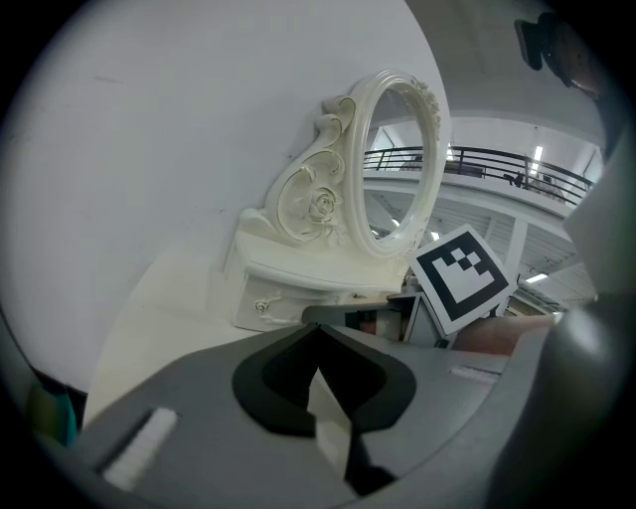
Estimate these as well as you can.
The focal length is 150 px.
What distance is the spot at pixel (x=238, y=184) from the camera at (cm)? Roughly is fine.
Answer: 22 centimetres
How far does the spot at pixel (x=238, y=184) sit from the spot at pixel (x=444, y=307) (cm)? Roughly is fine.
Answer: 30 centimetres
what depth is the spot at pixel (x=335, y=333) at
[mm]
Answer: 91 millimetres
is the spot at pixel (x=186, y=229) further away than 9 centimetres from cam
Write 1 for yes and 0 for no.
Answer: 1
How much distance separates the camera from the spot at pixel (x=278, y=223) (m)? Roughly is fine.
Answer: 0.25 metres
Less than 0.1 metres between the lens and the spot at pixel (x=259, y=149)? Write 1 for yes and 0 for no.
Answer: 0
